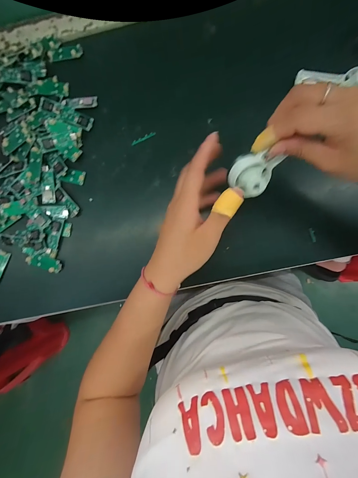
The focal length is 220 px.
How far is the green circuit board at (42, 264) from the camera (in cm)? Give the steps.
Edge pixels: (26, 256), (61, 270)
Real size ≈ 5.3 cm
Apparent size = sqrt((61 - 26)^2 + (270 - 256)^2) = 38 px
Depth = focal length * real size / apparent size = 220 * 5.3 / 38 = 30.7 cm
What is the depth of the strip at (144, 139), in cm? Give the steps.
Edge pixels: (131, 145), (155, 132)
Real size ≈ 3.9 cm
Apparent size = sqrt((155 - 131)^2 + (145 - 132)^2) = 27 px
Depth = focal length * real size / apparent size = 220 * 3.9 / 27 = 31.8 cm
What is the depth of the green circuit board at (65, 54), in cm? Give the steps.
Edge pixels: (47, 55), (83, 50)
Real size ≈ 5.4 cm
Apparent size = sqrt((83 - 47)^2 + (55 - 50)^2) = 36 px
Depth = focal length * real size / apparent size = 220 * 5.4 / 36 = 33.0 cm
